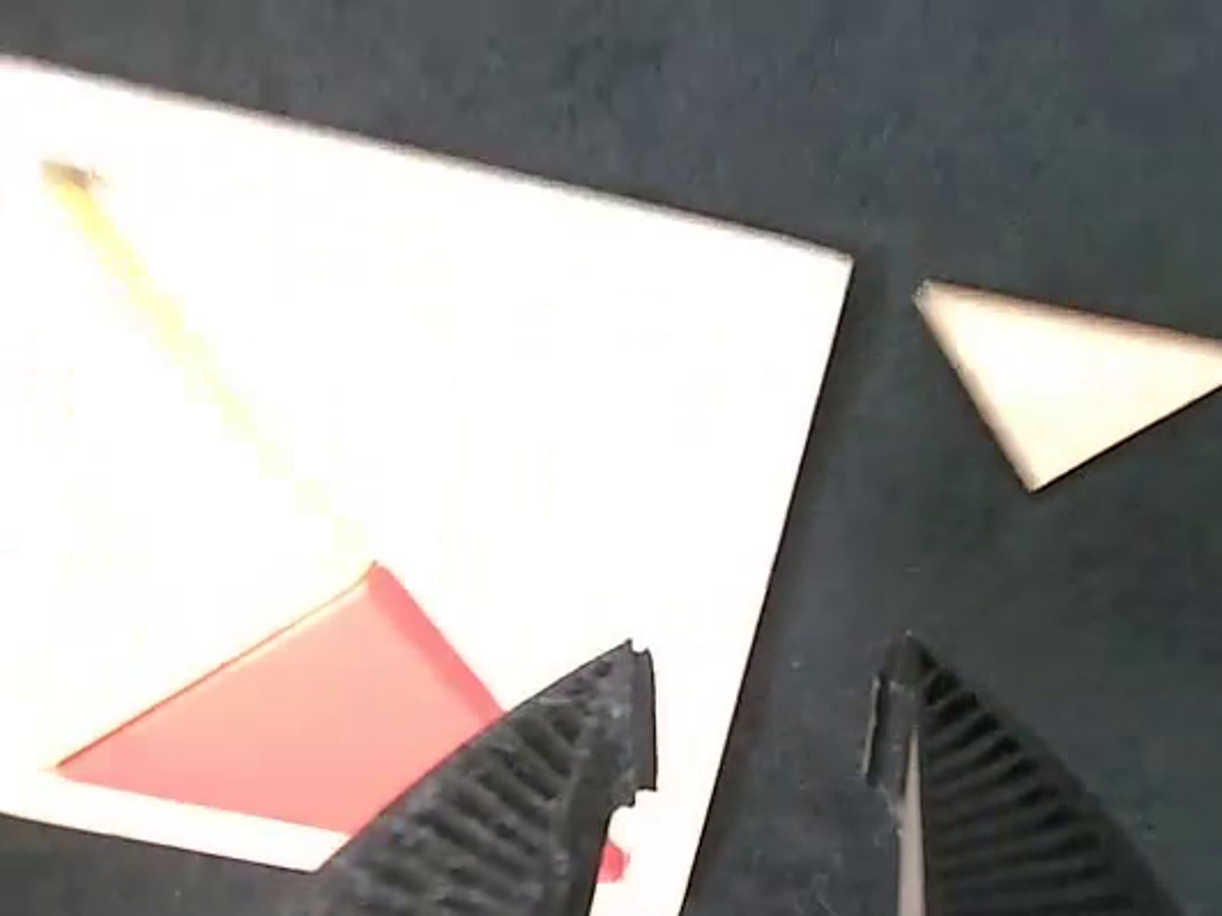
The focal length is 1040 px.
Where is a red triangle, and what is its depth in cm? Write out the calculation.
Position in the image: (298, 728)
Edge pixels: (232, 664), (337, 832)
Size in the image = sqrt((337 - 232)^2 + (832 - 664)^2) = 198 px
Physical size: about 3.4 cm
Distance = focal length * physical size / size in the image = 1040 * 3.4 / 198 = 17.9 cm
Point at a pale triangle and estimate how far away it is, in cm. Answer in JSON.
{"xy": [1080, 367], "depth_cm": 14.7}
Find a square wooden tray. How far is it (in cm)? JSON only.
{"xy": [461, 348], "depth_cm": 15.3}
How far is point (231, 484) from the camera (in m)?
0.159
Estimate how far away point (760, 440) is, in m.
0.156
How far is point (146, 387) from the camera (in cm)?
15.4
